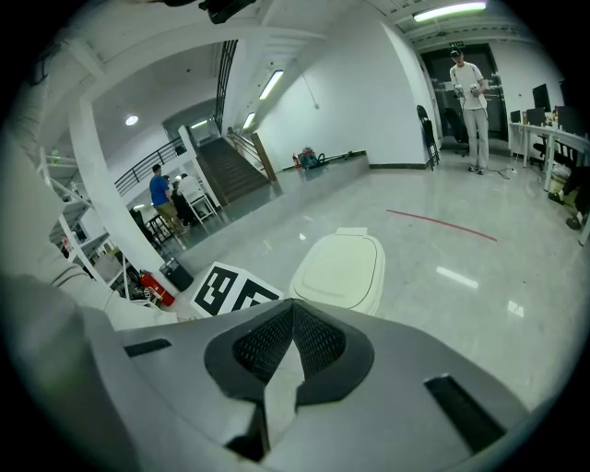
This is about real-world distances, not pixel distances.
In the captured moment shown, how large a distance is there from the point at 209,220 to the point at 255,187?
4.634 feet

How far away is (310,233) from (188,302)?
129.1 cm

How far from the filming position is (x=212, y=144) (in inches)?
168.69

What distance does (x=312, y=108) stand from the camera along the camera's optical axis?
2389mm

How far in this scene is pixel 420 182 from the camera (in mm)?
1260

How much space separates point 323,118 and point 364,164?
1.36 meters

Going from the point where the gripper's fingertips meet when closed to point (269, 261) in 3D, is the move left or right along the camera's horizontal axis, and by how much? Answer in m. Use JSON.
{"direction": "left", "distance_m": 0.206}

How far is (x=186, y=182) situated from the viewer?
2121mm

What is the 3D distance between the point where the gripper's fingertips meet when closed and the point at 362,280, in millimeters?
230

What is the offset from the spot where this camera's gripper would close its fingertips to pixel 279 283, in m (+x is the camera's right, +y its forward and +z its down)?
(-0.096, 0.780, 0.270)

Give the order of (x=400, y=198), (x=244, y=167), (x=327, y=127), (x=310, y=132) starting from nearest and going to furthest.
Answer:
1. (x=400, y=198)
2. (x=327, y=127)
3. (x=310, y=132)
4. (x=244, y=167)

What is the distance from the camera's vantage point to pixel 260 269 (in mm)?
1077

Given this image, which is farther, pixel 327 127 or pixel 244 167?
pixel 244 167

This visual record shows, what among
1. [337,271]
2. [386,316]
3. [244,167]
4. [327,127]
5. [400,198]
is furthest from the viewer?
[244,167]

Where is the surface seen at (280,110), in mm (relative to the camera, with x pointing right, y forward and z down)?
(-411, 3122, -3474)

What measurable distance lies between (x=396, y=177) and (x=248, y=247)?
2129 millimetres

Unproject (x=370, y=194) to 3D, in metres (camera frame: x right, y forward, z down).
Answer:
(0.868, 1.476, -0.470)

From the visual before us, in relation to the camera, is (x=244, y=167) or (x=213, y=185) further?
(x=244, y=167)

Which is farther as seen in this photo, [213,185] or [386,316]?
[213,185]

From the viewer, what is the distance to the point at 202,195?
92.11 inches

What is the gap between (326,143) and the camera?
108.24 inches

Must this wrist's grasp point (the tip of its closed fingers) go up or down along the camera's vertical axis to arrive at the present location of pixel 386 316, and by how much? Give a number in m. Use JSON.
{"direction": "down", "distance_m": 0.295}

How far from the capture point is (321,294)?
0.29m

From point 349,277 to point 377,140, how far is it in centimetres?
258.9

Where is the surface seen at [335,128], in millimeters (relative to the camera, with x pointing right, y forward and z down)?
(794, 2344, -2121)

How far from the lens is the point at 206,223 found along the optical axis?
215.1 centimetres

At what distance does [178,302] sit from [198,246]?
24.48 inches
